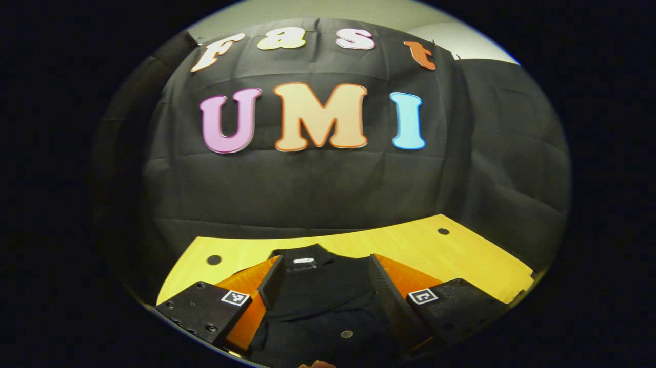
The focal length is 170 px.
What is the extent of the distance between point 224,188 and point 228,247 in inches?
11.10

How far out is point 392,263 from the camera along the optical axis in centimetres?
10.9

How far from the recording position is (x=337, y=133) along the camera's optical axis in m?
0.57

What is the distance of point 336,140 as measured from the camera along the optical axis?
0.57 meters

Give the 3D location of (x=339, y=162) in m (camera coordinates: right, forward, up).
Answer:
(0.042, 0.596, 0.091)

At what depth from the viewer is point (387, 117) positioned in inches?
22.42

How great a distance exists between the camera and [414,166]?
616 millimetres

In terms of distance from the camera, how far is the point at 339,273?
1.016 ft

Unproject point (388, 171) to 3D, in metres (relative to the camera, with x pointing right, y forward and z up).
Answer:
(0.237, 0.608, 0.058)

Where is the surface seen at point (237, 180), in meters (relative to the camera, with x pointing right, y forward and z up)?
(-0.353, 0.562, 0.015)

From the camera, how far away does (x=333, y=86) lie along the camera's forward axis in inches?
20.48

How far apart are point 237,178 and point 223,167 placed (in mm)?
82

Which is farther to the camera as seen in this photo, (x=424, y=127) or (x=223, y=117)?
(x=424, y=127)

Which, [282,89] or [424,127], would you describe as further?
[424,127]

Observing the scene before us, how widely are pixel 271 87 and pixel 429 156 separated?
739 mm

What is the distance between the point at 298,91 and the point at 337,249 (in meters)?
0.63

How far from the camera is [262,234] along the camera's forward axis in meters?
0.61

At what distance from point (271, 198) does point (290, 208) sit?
0.285ft

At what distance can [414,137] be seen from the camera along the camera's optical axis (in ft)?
1.96

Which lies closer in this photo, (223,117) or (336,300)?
(336,300)

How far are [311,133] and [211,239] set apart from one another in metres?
0.55
